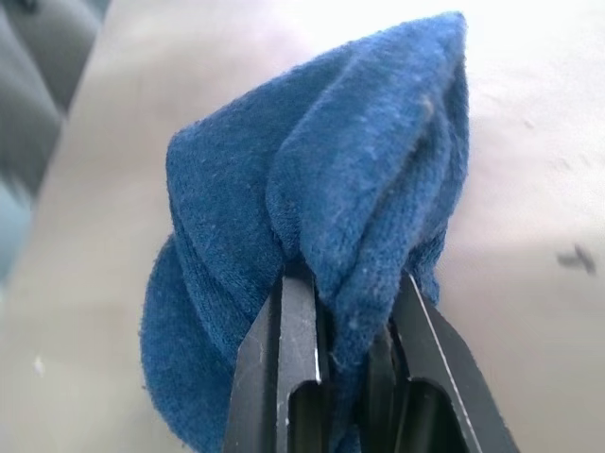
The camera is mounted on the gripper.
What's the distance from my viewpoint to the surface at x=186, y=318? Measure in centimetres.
Around 9.5 centimetres.
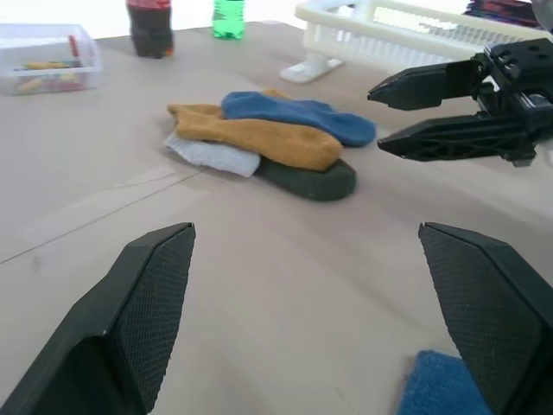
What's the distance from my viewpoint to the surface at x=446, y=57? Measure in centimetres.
Around 32.7 centimetres.
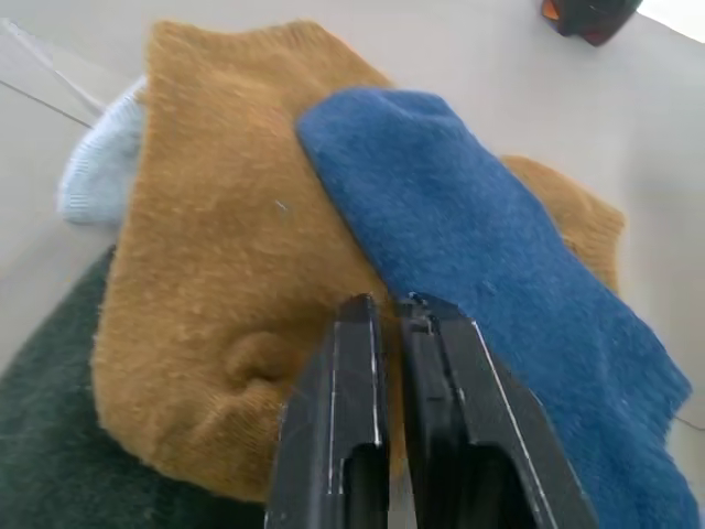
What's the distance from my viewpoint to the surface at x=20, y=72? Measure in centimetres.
Around 14.9 centimetres.
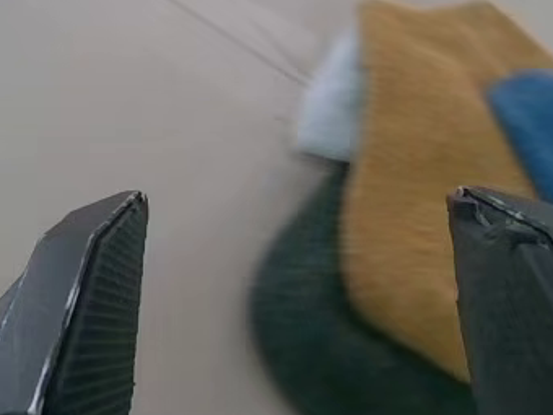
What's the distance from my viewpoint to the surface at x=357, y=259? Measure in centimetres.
Around 17.1 centimetres.
